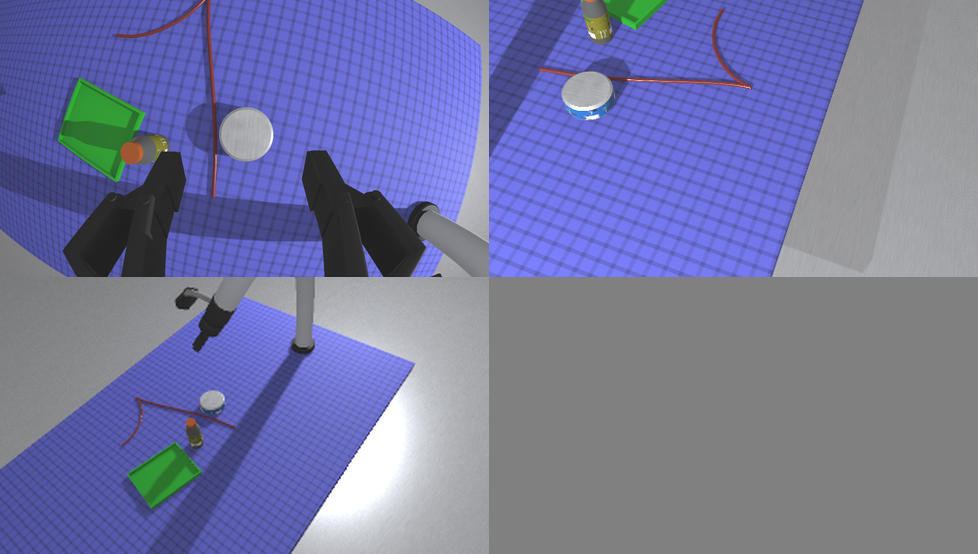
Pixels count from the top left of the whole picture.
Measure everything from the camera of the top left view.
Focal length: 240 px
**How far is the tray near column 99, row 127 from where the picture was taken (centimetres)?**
The depth is 40.0 centimetres.

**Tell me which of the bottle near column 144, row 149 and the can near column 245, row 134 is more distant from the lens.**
The can is further.

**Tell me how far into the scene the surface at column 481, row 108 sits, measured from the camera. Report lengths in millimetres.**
The camera is 1015 millimetres from the surface at column 481, row 108.

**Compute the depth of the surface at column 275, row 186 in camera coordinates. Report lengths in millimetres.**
The surface at column 275, row 186 sits about 403 millimetres away.

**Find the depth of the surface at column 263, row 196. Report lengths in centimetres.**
About 40.4 centimetres from the camera.

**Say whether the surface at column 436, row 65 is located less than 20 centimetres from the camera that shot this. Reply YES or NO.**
NO.

